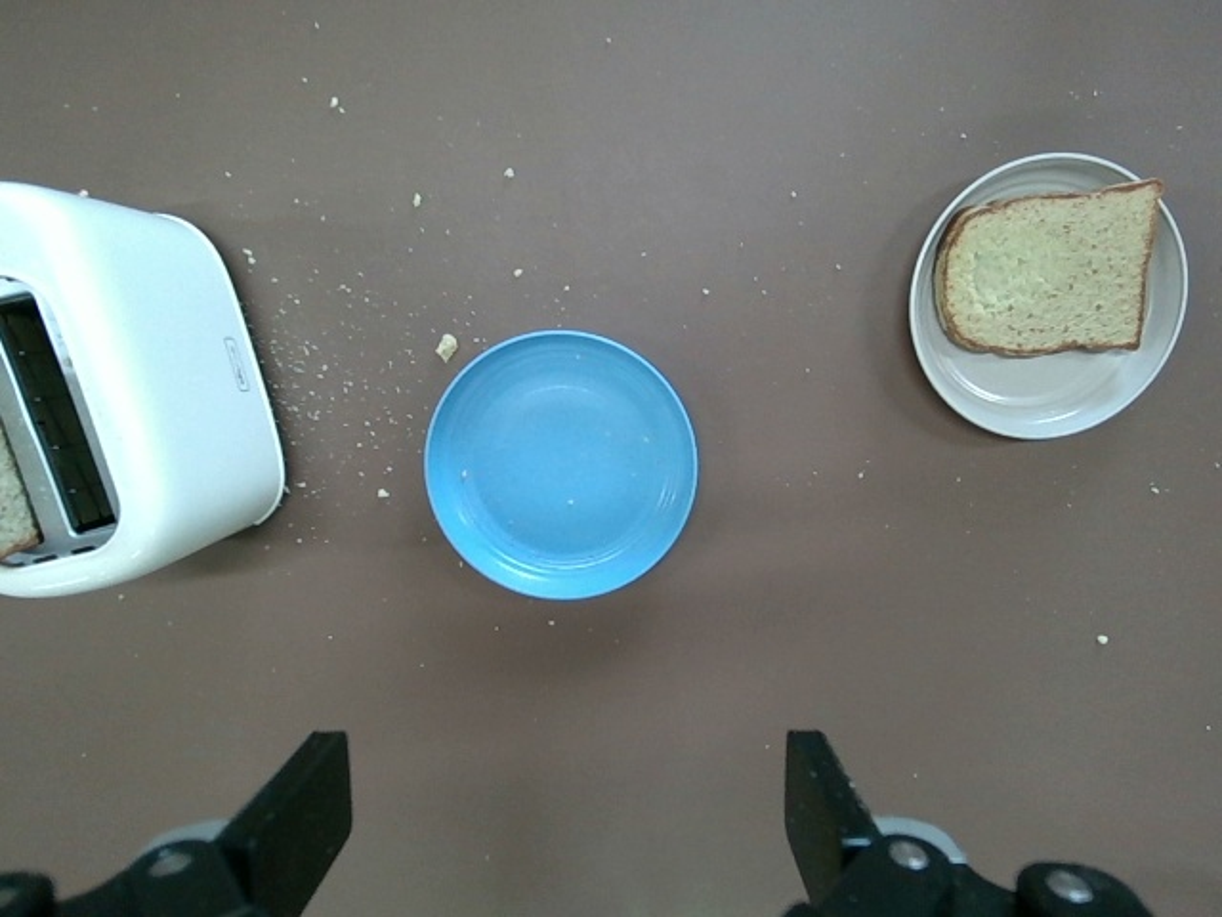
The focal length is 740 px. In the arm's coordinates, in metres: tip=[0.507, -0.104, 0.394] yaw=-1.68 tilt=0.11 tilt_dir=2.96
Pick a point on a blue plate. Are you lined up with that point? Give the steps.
Blue plate: at (560, 467)
Going straight down, the gripper lands at: (607, 445)
Offset right in the picture ≈ -0.036 m
Offset up in the picture ≈ -0.016 m
Picture right, in the arm's axes = (cos(yaw), sin(yaw)) = (cos(-1.68), sin(-1.68)) = (-0.109, -0.994)
Picture up, in the arm's axes = (-sin(yaw), cos(yaw)) = (0.994, -0.109)
Move = offset right × picture right + offset up × picture up = -0.036 × (-0.109, -0.994) + (-0.016) × (0.994, -0.109) = (-0.012, 0.038) m
Goal = tip + move = (0.507, -0.104) + (-0.012, 0.038) = (0.495, -0.066) m
Distance to move = √((-0.012)² + 0.038²) = 0.040 m
Lined up (within 0.02 m)? 0.040 ≥ 0.02, so no
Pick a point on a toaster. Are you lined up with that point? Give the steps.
Toaster: at (134, 383)
Going straight down, the gripper lands at: (607, 445)
Offset right in the picture ≈ -0.257 m
Offset up in the picture ≈ 0.063 m
Picture right, in the arm's axes = (cos(yaw), sin(yaw)) = (cos(-1.68), sin(-1.68)) = (-0.109, -0.994)
Picture up, in the arm's axes = (-sin(yaw), cos(yaw)) = (0.994, -0.109)
Move = offset right × picture right + offset up × picture up = -0.257 × (-0.109, -0.994) + 0.063 × (0.994, -0.109) = (0.091, 0.249) m
Goal = tip + move = (0.507, -0.104) + (0.091, 0.249) = (0.598, 0.145) m
Distance to move = √(0.091² + 0.249²) = 0.265 m
Lined up (within 0.02 m)? 0.265 ≥ 0.02, so no
